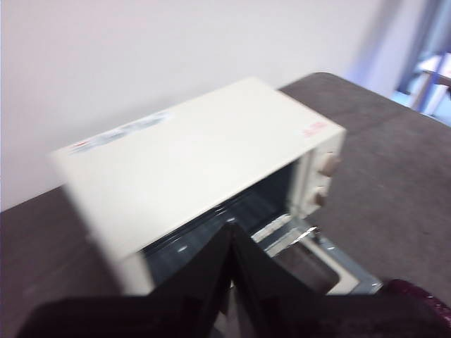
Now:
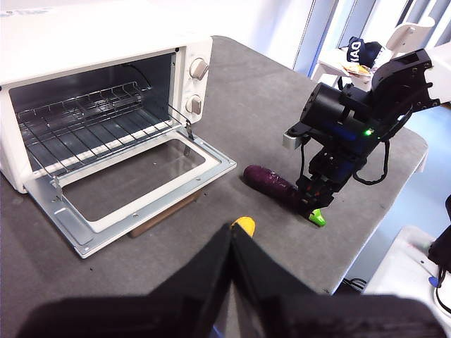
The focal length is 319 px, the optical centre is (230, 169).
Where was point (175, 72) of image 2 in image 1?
[298, 172]
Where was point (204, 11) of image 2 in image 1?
[304, 52]
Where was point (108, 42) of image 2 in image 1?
[232, 161]
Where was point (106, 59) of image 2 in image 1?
[234, 192]
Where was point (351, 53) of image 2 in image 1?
out of view
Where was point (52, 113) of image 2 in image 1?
hidden
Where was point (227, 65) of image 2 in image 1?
[336, 114]
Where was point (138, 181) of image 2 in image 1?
hidden
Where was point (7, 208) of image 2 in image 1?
hidden
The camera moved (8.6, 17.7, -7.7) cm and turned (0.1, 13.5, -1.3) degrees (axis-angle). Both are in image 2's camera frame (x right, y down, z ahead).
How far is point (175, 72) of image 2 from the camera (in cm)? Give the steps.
Match in image 1: (298, 172)
Lens distortion: small
Without the rotation = (298, 172) rotated by (-0.1, -13.5, 1.3) degrees = (222, 173)
Disparity in y = 173 - 72 = 101 px
Pixels from centre = 173 - 169 = 4 px
Depth = (focal length * move down - pixels from centre * move ahead) / disparity = (319 * 17.7 - 4 * (-7.7)) / 101 = (5646.3 - (-30.8)) / 101 = 5677.1 / 101 = 56.2 cm
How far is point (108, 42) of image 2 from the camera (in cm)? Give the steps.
Match in image 1: (232, 161)
Lens distortion: small
Without the rotation = (232, 161) rotated by (-0.1, -13.5, 1.3) degrees = (156, 161)
Disparity in y = 161 - 42 = 119 px
Pixels from centre = 161 - 169 = -8 px
Depth = (focal length * move down - pixels from centre * move ahead) / disparity = (319 * 17.7 - (-8) * (-7.7)) / 119 = (5646.3 - 61.6) / 119 = 5584.7 / 119 = 46.9 cm
